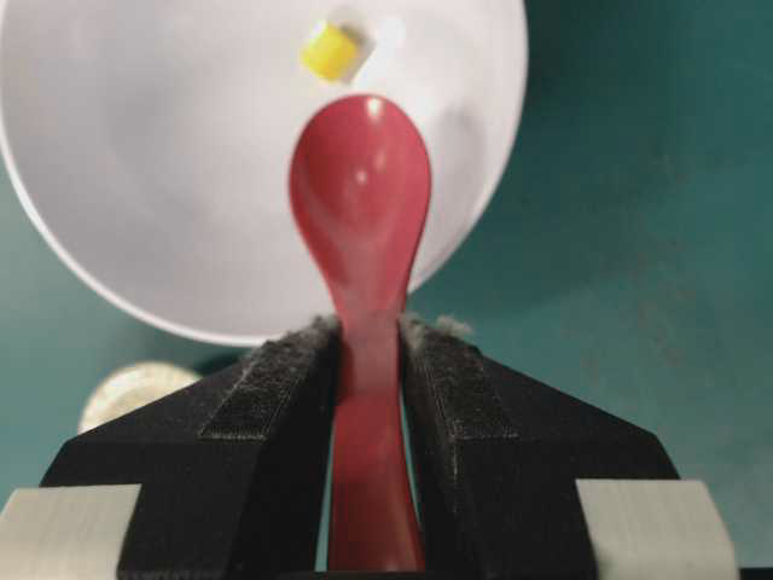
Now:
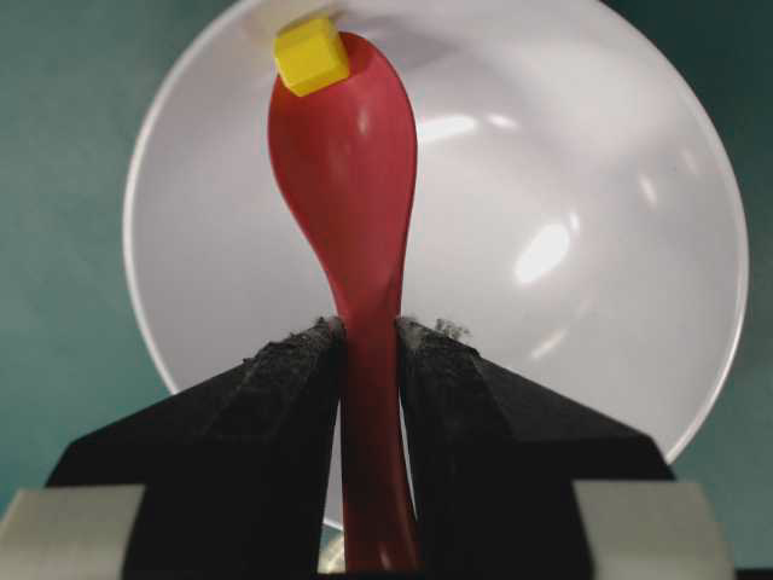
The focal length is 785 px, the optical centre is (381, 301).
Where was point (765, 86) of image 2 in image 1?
[584, 37]
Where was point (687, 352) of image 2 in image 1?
[470, 185]
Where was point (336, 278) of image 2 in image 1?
moved
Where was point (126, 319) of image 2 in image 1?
out of view
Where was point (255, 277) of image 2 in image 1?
[116, 76]
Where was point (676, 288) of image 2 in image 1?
[474, 139]
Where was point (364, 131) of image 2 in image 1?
moved
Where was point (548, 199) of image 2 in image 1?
[392, 80]
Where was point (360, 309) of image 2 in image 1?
moved
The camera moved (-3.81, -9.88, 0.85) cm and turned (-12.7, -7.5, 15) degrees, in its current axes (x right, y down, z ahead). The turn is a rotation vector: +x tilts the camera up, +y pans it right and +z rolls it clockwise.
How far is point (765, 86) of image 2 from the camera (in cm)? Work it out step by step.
Match in image 1: (584, 37)
Lens distortion: small
Corrected for the turn = (584, 37) rotated by (12.7, 7.5, -15) degrees = (615, -259)
Disparity in y = -259 - 86 = -345 px
Pixels from centre = -259 - 301 = -560 px
Depth = (focal length · move down - pixels from centre · move ahead) / disparity = (785 · (-9.88) - (-560) · 0.85) / (-345) = (-7755.8 - (-476)) / (-345) = -7279.8 / (-345) = 21.1 cm
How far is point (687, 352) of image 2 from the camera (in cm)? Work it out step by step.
Match in image 1: (470, 185)
Lens distortion: small
Corrected for the turn = (470, 185) rotated by (12.7, 7.5, -15) degrees = (524, -41)
Disparity in y = -41 - 352 = -393 px
Pixels from centre = -41 - 301 = -342 px
Depth = (focal length · move down - pixels from centre · move ahead) / disparity = (785 · (-9.88) - (-342) · 0.85) / (-393) = (-7755.8 - (-290.7)) / (-393) = -7465.1 / (-393) = 19.0 cm
